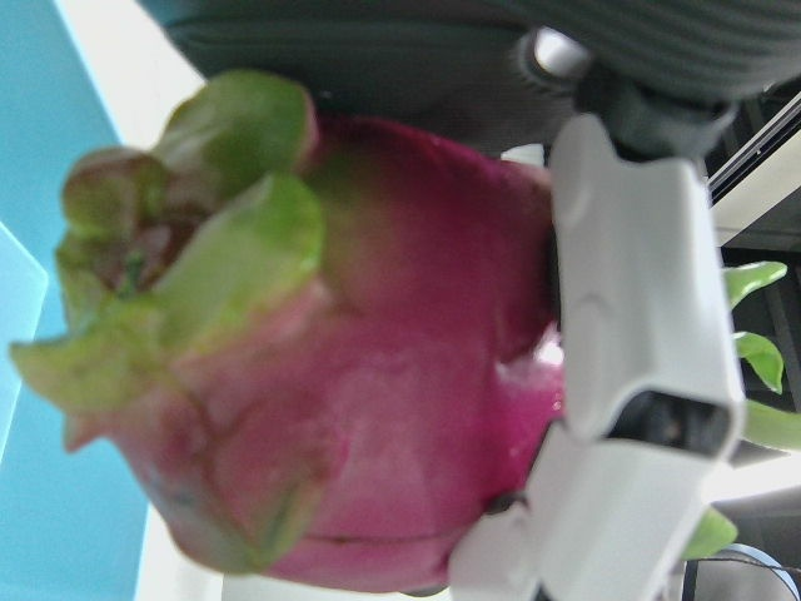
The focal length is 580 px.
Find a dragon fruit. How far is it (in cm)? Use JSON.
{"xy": [307, 343], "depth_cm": 8.3}
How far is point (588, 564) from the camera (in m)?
0.078
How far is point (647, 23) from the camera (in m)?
0.063
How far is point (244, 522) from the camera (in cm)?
8.8
